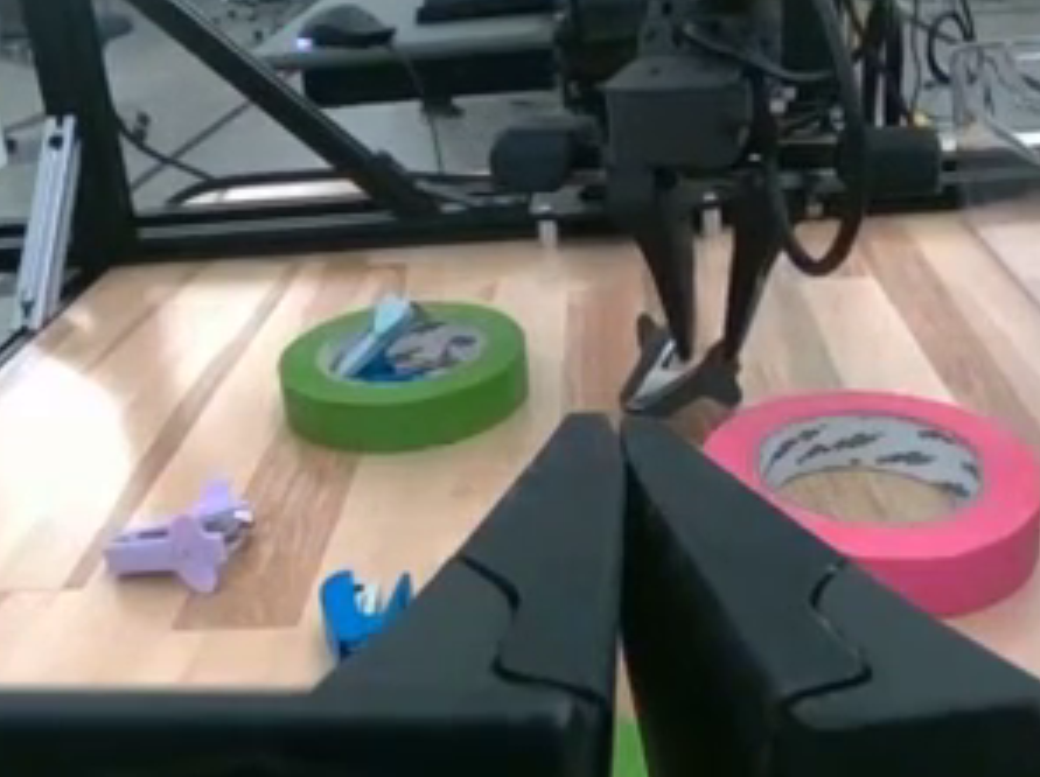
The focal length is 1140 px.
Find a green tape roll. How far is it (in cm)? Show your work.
Position in the image: (379, 418)
Edges: (284, 391), (528, 367)
Span in pixels = √((528 − 284)² + (391 − 367)²) = 245 px
Actual span ≈ 11.3 cm
Depth = focal length × actual span ÷ span in pixels = 1140 × 11.3 ÷ 245 = 52.6 cm
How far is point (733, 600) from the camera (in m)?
0.069
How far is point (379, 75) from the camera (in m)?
1.154
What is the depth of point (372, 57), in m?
1.144
